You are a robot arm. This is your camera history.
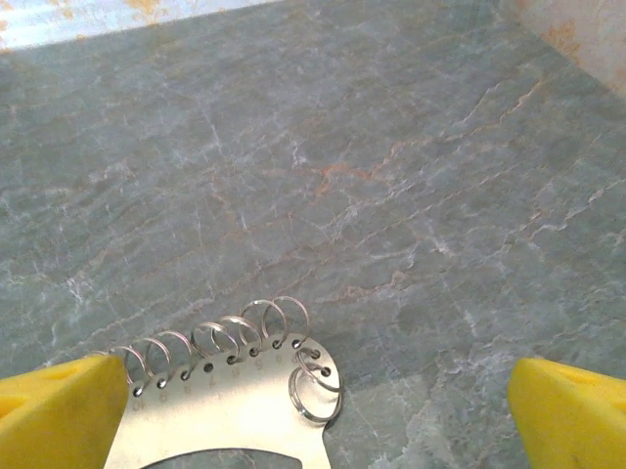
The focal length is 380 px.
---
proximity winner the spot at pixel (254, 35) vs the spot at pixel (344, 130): the spot at pixel (344, 130)
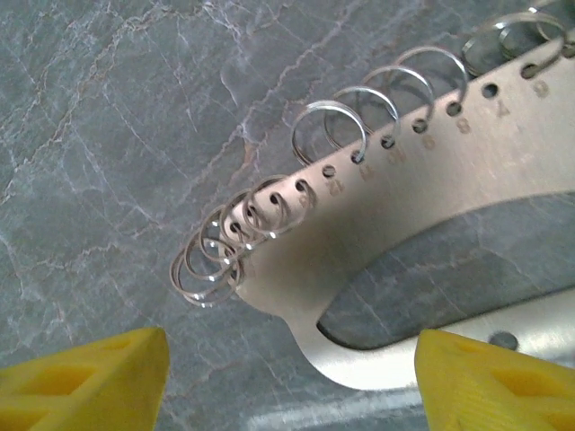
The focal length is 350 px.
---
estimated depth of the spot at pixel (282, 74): 116 millimeters
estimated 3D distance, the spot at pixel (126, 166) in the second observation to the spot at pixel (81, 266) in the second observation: 52 millimeters
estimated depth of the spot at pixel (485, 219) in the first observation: 203 millimeters
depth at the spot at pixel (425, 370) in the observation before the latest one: 158 millimeters
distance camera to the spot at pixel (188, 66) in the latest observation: 126 millimeters
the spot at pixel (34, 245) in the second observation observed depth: 161 millimeters
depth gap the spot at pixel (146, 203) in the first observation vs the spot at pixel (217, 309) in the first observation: 47 millimeters
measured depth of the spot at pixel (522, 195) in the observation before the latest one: 211 millimeters
